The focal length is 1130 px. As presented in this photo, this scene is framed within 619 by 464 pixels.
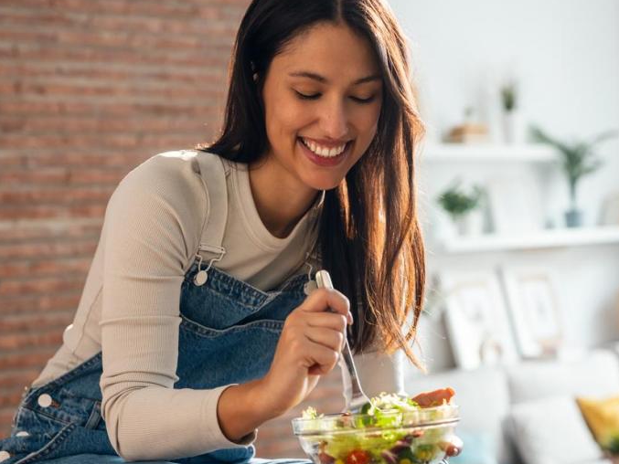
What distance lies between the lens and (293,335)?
4.30 feet

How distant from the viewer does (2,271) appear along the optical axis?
14.5 ft

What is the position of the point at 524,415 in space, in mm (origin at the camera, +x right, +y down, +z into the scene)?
(1034, 883, 5460)

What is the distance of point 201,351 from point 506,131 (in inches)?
192

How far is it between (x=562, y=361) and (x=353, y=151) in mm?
4546

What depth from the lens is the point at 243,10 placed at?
5.19 metres

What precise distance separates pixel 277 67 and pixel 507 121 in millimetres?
4822

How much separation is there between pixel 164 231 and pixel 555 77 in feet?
18.5

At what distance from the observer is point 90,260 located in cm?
471

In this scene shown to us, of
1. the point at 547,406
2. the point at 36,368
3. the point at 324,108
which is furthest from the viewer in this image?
the point at 547,406

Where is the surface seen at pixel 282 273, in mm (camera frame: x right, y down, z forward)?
(-43, 65, 1765)

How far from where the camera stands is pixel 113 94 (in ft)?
15.7

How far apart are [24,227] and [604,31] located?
425 centimetres

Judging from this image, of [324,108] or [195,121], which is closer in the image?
[324,108]

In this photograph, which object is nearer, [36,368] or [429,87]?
[36,368]

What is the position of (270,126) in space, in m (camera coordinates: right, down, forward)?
(-0.06, -0.16, 1.68)

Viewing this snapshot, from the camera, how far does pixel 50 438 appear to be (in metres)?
1.60

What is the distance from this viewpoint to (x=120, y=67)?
4.81 m

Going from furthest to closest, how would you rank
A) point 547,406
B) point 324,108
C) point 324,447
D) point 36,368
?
point 547,406 → point 36,368 → point 324,108 → point 324,447

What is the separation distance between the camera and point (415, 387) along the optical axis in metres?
5.41

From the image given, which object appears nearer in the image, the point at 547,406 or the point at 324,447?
the point at 324,447

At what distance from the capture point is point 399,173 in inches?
69.7

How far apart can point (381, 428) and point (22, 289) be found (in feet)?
11.2
